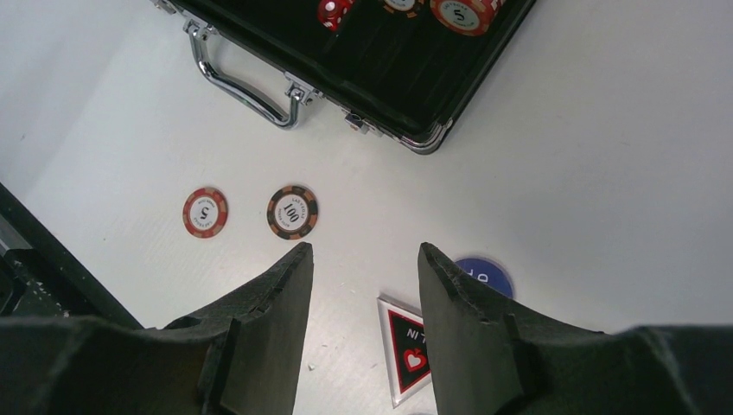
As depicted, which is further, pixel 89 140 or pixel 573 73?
pixel 89 140

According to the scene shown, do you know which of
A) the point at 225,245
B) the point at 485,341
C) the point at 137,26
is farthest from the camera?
the point at 137,26

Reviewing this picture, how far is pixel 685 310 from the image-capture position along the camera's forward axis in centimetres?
20.9

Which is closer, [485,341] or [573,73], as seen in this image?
[485,341]

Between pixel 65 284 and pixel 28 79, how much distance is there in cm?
20.6

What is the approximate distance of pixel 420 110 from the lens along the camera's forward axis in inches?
9.60

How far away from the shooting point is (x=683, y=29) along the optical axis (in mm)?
222

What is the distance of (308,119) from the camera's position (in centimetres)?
28.0

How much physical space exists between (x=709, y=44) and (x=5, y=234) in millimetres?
575

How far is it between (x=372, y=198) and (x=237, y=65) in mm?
159

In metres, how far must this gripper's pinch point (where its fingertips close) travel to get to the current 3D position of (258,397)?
0.08

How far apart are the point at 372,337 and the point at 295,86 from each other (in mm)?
178

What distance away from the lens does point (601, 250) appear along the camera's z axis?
0.729 ft

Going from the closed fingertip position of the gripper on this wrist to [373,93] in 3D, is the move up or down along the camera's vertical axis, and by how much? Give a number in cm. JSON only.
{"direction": "up", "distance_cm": 8.7}

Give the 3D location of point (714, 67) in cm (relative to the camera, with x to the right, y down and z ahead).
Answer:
(20.1, -8.2, 21.6)

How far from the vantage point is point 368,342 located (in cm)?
25.3

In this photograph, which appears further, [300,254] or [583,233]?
[583,233]

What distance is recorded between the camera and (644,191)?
0.22 metres

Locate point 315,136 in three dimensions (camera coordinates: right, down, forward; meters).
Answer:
(-0.040, -0.053, 0.277)

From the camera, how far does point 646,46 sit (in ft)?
0.74

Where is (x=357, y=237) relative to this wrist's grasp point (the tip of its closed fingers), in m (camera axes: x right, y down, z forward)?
(-0.007, 0.004, 0.113)

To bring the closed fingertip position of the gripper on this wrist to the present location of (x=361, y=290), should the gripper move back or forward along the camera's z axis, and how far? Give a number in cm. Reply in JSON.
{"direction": "forward", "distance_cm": 10.8}

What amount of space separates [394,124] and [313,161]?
0.254 ft

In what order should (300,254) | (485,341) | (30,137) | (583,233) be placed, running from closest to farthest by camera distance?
1. (485,341)
2. (300,254)
3. (583,233)
4. (30,137)

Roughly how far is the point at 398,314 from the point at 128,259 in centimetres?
23.3

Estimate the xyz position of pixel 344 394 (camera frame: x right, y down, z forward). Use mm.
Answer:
(-17, 128, 254)

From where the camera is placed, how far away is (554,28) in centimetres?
24.1
